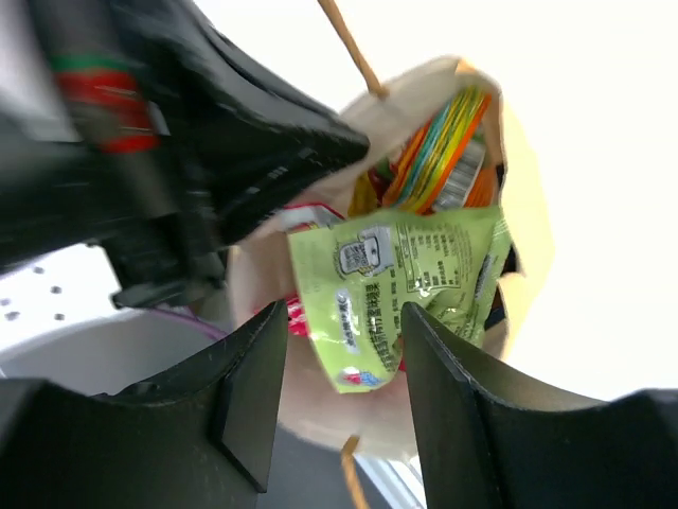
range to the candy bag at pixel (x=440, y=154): 0.190 metres
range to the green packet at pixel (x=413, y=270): 0.182 metres
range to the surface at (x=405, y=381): 0.211 metres
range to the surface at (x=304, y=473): 0.444 metres
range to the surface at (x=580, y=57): 0.301 metres
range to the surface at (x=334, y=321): 0.189 metres
